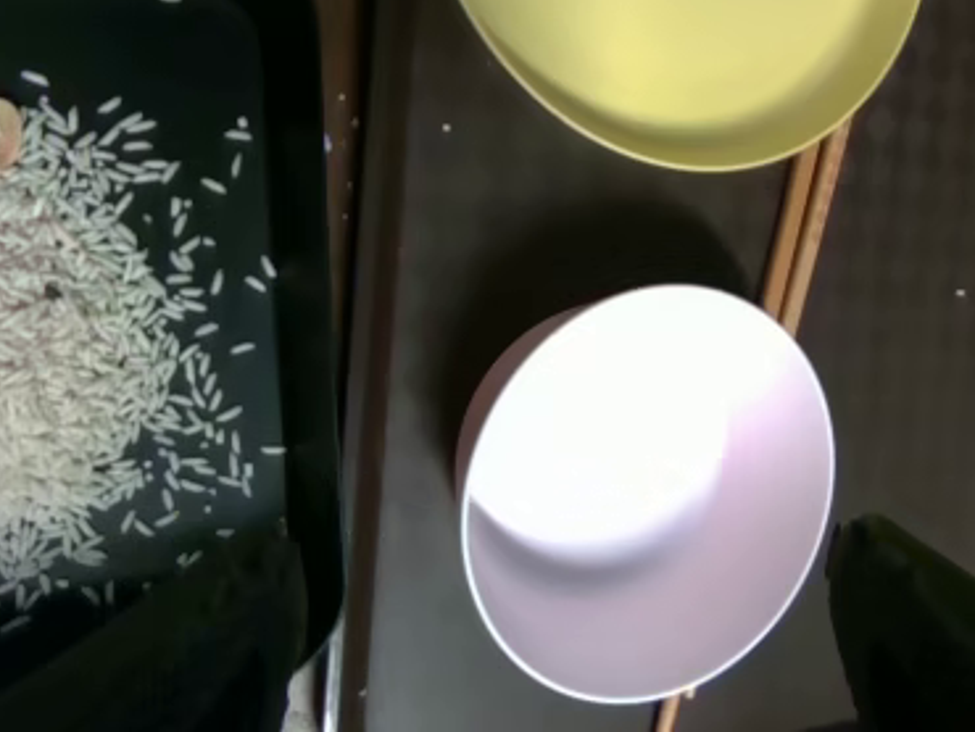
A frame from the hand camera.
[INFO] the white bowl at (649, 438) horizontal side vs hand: right
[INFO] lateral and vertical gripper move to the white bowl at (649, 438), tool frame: 3 cm right and 11 cm down
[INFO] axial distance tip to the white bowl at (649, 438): 16 cm
